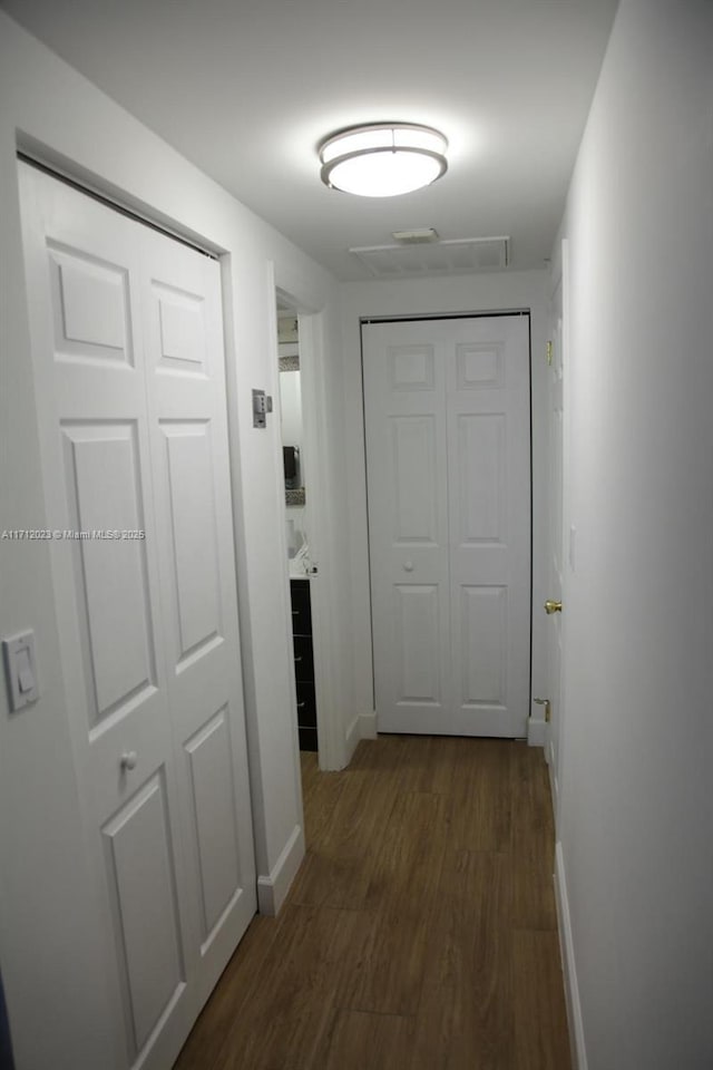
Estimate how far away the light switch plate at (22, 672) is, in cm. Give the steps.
Edges: (16, 633), (24, 710)
Actual size ≈ 12.8 cm
Size in pixels = √((24 - 16)² + (710 - 633)²) = 77 px
Focal length ≈ 750 px
Depth = focal length × actual size / size in pixels = 750 × 12.8 / 77 = 124.7 cm
